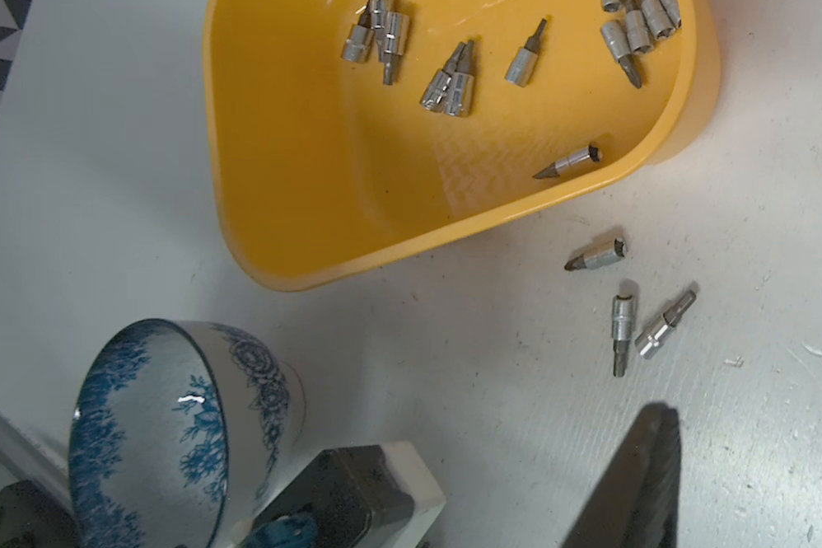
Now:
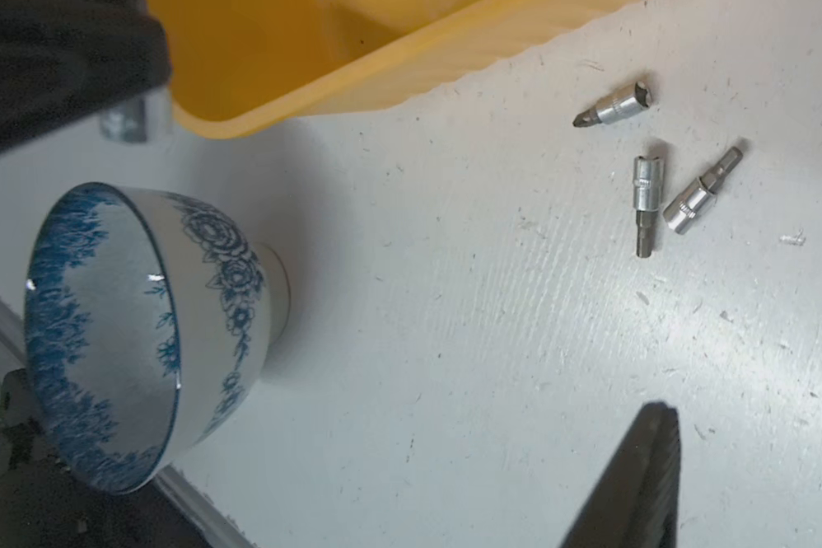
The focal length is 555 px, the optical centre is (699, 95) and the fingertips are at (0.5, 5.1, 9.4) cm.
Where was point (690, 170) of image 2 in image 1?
[656, 306]
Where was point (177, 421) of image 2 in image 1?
[219, 528]
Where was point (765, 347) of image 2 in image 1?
[713, 448]
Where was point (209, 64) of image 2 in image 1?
[265, 218]
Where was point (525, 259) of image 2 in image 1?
[520, 377]
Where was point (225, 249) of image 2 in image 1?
[262, 373]
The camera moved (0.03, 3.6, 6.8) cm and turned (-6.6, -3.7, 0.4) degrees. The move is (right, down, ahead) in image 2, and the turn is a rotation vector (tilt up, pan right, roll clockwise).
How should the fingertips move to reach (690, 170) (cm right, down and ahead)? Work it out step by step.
Same point in image 1: (656, 306)
Lens distortion: small, but non-square pixels can throw off triangulation
Depth by eye: about 19.3 cm
Right of the camera: about -0.3 cm
Down from the camera: about 2.4 cm
From the fingertips = (right, down, depth) - fingertips = (-0.3, 2.4, 19.3) - (0.5, 5.1, 9.4) = (-0.8, -2.7, 9.9) cm
Between the fingers? no
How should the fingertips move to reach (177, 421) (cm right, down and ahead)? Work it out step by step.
Same point in image 1: (219, 528)
Lens distortion: small
With the camera's turn undone = (219, 528) rotated by (6.6, 3.7, -0.4) degrees = (313, 419)
Parallax in x = 313 - 177 = 136 px
Pixels from centre = 313 - 699 = -386 px
Depth = (focal length * move right - pixels from centre * move ahead) / parallax = (555 * 0.03 - (-386) * 6.8) / 136 = (16.65 - (-2624.8)) / 136 = 2641.45 / 136 = 19.4 cm
Right of the camera: about -18.4 cm
Down from the camera: about 10.7 cm
From the fingertips = (right, down, depth) - fingertips = (-18.4, 10.7, 19.4) - (0.5, 5.1, 9.4) = (-18.9, 5.6, 10.0) cm
Between the fingers? no
